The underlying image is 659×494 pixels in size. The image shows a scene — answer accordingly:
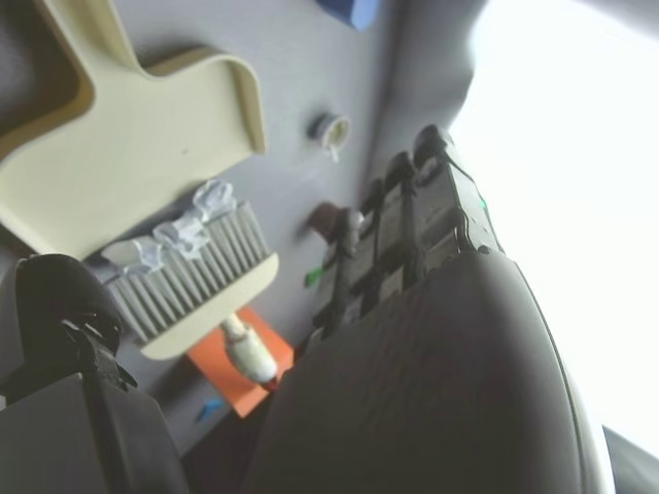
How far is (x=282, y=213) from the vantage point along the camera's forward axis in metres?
0.432

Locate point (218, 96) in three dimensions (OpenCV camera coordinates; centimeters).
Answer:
(-10.0, -12.5, 25.4)

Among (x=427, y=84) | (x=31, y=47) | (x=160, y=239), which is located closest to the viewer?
(x=31, y=47)

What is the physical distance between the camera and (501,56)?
335 mm

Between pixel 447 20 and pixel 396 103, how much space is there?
108 millimetres

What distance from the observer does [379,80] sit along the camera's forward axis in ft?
1.323

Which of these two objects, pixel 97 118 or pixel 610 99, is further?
pixel 610 99

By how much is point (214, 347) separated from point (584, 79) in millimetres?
501

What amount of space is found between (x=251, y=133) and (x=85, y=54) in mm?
136

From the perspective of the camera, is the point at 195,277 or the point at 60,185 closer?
the point at 60,185

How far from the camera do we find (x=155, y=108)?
0.224 metres

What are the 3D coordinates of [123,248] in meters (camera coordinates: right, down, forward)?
(-0.174, -0.011, 0.256)

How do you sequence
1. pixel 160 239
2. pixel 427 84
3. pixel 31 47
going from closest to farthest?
pixel 31 47
pixel 160 239
pixel 427 84

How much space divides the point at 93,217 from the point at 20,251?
0.047 metres

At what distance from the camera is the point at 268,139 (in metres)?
0.326

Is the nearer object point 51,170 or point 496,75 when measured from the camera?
point 51,170

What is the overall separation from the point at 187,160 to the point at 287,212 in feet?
0.583

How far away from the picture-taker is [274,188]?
38.5 centimetres

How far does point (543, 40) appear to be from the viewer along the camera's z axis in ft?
0.991

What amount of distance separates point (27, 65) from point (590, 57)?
39.3cm

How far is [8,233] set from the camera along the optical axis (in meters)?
0.203

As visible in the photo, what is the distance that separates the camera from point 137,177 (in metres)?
0.244

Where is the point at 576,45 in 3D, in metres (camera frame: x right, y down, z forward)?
(0.193, -0.188, 0.288)
